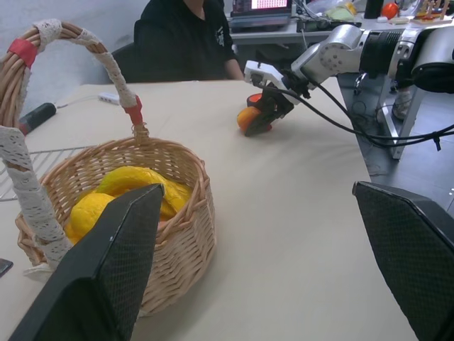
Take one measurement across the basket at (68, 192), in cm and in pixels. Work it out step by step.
Actual size ~ 16.6 cm
Endpoints: (18, 236), (145, 128)
Apparent size = sqrt((145 - 18)**2 + (236 - 128)**2) = 167 px
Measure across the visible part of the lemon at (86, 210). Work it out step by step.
Actual size ~ 4.6 cm
Endpoints: (72, 231), (100, 193)
Apparent size = sqrt((100 - 72)**2 + (231 - 193)**2) = 47 px
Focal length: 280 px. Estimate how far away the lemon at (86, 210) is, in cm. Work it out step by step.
Depth = focal length * actual size / apparent size = 280 * 4.6 / 47 = 27.4 cm
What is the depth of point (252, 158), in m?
0.49
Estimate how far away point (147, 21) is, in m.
0.96
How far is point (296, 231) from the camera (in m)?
0.35
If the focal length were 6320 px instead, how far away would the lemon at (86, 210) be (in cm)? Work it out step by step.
Depth = focal length * actual size / apparent size = 6320 * 4.6 / 47 = 618.6 cm
